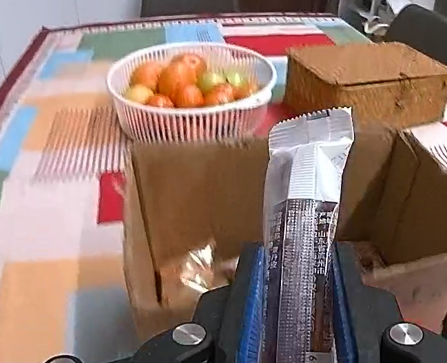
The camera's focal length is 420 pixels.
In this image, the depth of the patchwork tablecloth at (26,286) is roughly 39.6 cm.
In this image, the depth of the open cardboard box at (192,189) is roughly 34.4 cm.
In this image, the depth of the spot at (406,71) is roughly 59.5 cm.
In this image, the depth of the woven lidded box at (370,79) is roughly 56.3 cm.
